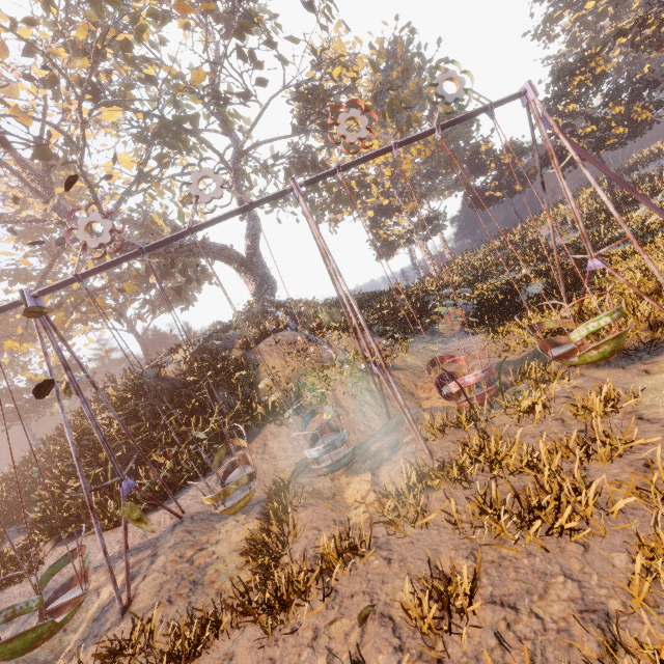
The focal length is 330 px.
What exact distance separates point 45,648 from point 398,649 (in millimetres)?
7530

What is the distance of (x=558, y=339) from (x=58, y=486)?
18.3 meters

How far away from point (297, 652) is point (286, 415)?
7176mm

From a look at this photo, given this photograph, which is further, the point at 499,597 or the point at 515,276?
the point at 515,276

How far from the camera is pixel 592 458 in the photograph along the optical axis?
4.49 metres

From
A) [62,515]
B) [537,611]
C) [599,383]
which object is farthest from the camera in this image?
[62,515]

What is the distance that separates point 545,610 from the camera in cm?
300

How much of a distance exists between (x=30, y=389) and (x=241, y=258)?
32.9 meters

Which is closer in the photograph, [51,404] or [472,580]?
[472,580]

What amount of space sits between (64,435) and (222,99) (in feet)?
73.3

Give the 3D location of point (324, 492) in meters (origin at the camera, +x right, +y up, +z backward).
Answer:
(-0.17, -3.51, -7.28)

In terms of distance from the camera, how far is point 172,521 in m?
8.71

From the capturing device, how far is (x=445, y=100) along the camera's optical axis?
7637 millimetres

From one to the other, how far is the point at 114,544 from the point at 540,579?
10.3 m

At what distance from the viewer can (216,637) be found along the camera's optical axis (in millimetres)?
4438

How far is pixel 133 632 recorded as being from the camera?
202 inches

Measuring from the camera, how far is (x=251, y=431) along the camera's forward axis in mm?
12367

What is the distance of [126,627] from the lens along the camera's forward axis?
5.32 metres

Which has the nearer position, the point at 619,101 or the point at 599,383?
the point at 599,383

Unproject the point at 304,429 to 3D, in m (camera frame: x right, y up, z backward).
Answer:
(-0.72, -2.54, -8.70)

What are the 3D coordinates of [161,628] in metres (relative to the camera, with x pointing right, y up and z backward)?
(-2.60, -4.51, -5.05)

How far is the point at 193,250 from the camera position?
62.5ft

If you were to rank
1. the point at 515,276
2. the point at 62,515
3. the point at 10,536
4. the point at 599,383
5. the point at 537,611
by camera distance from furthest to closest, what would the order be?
the point at 515,276 → the point at 10,536 → the point at 62,515 → the point at 599,383 → the point at 537,611
